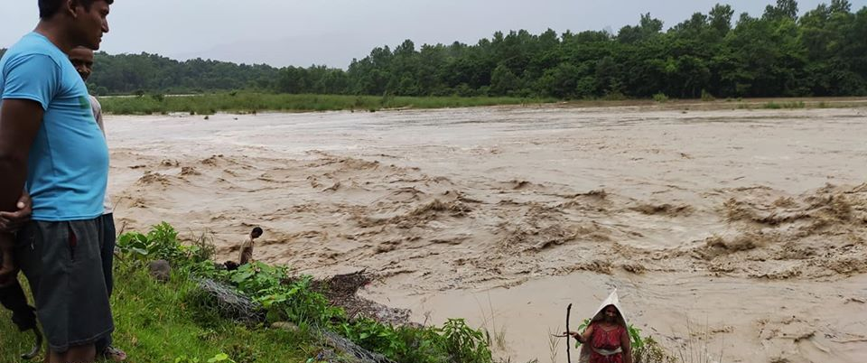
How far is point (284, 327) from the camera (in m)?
3.939
